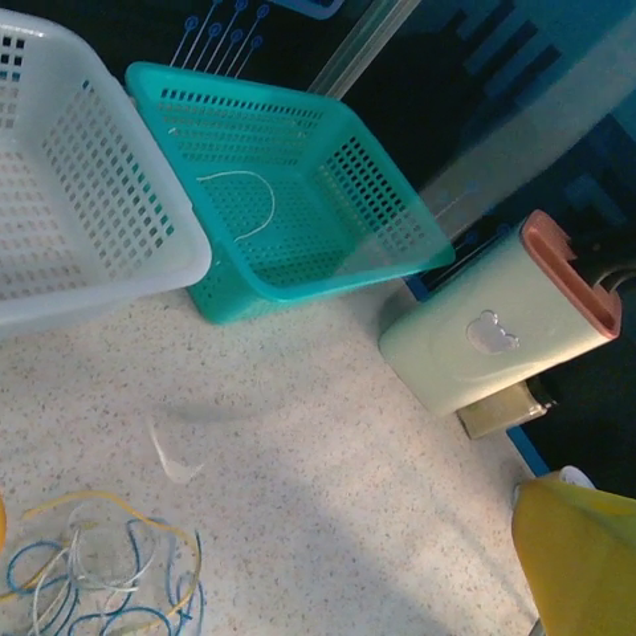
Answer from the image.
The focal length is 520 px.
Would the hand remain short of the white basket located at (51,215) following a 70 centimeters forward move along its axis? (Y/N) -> N
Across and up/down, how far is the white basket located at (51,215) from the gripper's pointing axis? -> 17.8 centimeters to the left and 5.0 centimeters down
